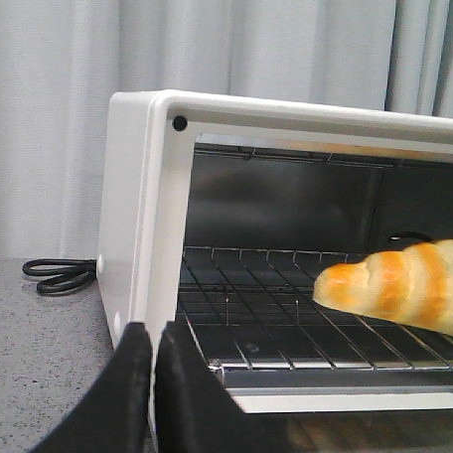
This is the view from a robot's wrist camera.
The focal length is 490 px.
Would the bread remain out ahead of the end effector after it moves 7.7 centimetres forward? Yes
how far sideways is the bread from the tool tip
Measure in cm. Right: 15.8 centimetres
